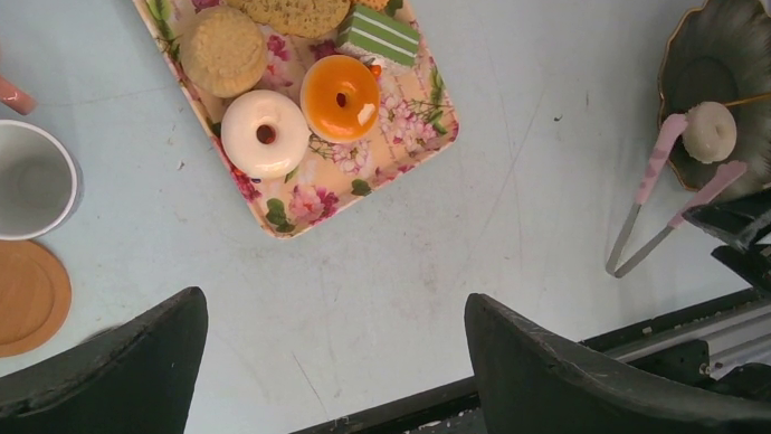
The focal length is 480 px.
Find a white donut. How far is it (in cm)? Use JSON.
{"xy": [262, 119], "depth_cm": 37.2}
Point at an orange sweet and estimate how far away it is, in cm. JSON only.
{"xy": [341, 87], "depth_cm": 39.0}
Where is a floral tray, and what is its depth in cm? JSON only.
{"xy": [344, 171], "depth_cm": 43.0}
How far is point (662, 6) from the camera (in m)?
0.555
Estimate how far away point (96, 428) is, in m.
0.083
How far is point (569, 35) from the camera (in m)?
0.511
